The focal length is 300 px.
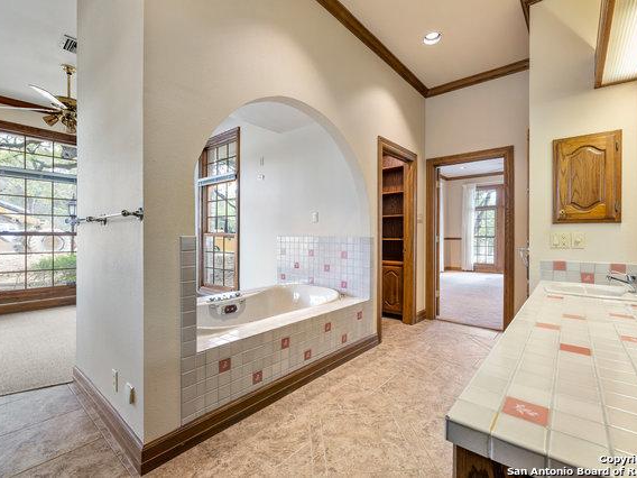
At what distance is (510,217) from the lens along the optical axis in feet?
10.8

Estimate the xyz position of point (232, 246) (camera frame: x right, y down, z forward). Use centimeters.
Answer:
(-139, 12, 492)

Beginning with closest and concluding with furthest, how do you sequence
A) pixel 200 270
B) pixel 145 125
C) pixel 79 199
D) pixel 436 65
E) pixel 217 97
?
1. pixel 145 125
2. pixel 217 97
3. pixel 79 199
4. pixel 436 65
5. pixel 200 270

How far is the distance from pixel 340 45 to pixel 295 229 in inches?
80.4

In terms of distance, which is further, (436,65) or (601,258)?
(436,65)

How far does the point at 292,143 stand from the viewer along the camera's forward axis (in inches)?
154

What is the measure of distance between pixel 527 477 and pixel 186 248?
1.58 m

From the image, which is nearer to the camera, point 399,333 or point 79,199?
point 79,199

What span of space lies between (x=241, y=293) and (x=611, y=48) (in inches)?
124

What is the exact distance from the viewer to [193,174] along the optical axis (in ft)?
5.42

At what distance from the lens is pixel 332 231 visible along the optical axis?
134 inches

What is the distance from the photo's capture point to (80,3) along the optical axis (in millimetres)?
2210

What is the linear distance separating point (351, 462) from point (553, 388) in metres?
1.22

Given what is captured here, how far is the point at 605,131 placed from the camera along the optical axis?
1.98m

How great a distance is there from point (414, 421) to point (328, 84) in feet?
8.33

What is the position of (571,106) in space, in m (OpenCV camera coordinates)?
(1.83, -0.96, 2.11)

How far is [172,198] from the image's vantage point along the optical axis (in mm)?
1578

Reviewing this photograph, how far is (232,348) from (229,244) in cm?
338

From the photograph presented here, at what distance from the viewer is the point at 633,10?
1.34 meters

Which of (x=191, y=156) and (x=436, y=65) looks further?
(x=436, y=65)

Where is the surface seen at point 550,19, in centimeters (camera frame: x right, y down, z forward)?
(175, -166, 222)

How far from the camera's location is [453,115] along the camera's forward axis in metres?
3.75

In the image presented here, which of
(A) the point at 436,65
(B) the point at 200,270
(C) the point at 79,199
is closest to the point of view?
(C) the point at 79,199
